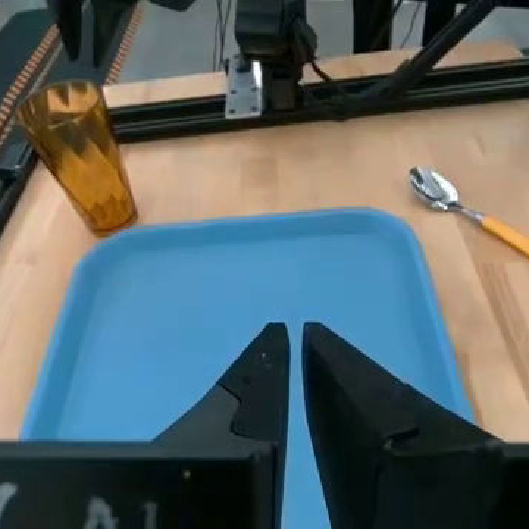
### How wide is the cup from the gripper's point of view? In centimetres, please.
7.4

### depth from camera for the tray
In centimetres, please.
50.9

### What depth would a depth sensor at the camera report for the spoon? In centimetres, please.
53.9

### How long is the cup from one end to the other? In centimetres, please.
17.1

